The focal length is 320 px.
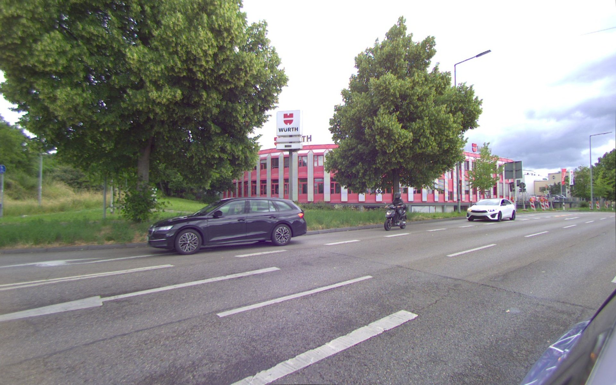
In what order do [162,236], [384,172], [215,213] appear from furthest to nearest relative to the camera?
1. [384,172]
2. [215,213]
3. [162,236]

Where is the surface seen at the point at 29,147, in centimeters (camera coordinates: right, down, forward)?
(-893, -128, 1038)

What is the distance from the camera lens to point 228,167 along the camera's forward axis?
12.2m

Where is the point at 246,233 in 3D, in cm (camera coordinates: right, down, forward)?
(-161, 122, 895)

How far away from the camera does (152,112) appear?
958 cm

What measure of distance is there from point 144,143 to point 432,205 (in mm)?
37423

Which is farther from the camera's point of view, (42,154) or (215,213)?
(42,154)

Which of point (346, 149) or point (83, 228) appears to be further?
point (346, 149)

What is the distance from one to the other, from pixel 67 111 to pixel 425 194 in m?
38.7

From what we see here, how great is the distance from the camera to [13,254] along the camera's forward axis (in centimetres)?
849

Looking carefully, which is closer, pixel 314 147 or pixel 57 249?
pixel 57 249

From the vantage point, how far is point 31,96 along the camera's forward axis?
1024cm

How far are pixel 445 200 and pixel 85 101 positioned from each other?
137 ft

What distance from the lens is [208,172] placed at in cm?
1445

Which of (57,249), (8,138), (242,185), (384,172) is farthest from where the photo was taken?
(242,185)

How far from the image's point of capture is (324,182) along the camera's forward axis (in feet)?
131

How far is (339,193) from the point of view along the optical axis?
129 ft

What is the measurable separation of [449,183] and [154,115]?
134 feet

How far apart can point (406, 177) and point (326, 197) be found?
18.0 metres

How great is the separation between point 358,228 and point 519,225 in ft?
26.5

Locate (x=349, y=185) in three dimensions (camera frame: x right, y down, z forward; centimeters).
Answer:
(278, -19, 1931)

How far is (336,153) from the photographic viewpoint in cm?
1929

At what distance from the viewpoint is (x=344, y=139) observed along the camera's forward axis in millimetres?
19208
